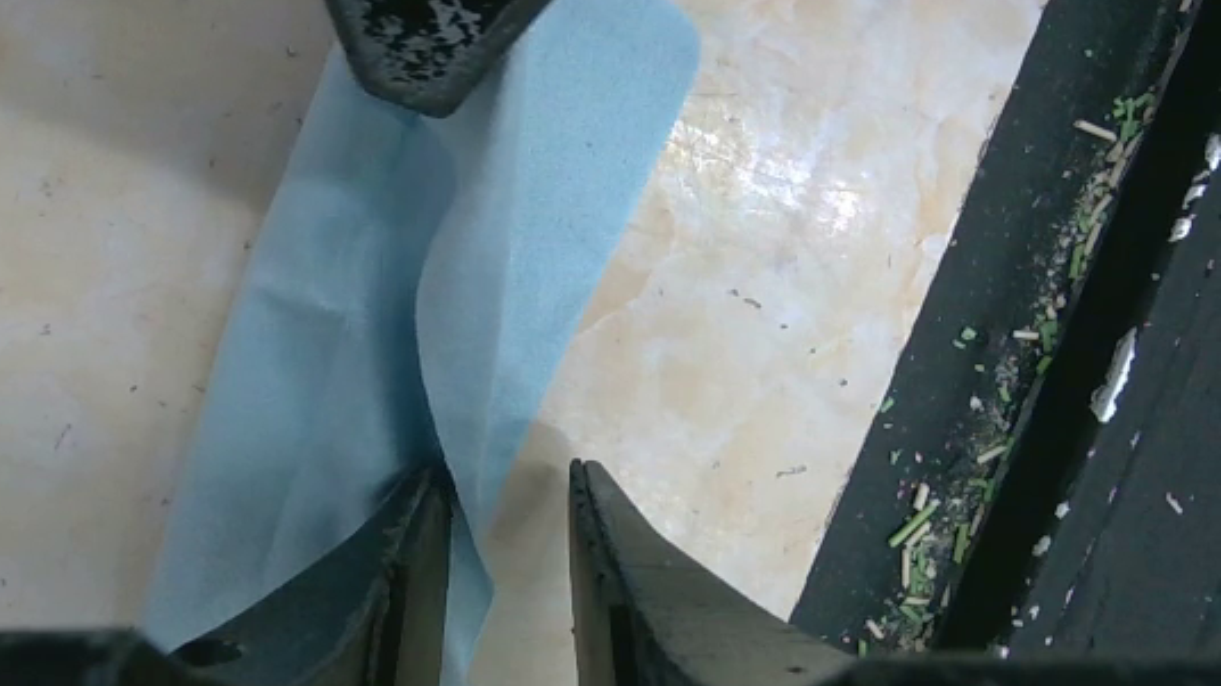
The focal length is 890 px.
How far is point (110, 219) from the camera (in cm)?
14.3
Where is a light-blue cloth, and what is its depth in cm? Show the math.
Location: (429, 260)
Opposite edges: (246, 277), (552, 375)
Span in the image = √((552 − 246)² + (375 − 277)²) = 321 px
True span ≈ 5.4 cm
Distance from the camera = focal length × true span ÷ span in the image = 890 × 5.4 ÷ 321 = 15.0 cm
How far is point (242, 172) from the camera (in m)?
0.145
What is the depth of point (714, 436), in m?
0.161
